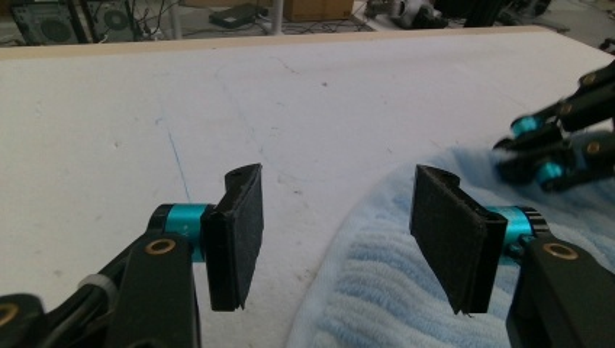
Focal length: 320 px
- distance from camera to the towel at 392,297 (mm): 151
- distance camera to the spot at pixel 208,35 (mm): 1932
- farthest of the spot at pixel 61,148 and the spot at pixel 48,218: spot at pixel 61,148
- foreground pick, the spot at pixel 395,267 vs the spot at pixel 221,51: spot at pixel 395,267
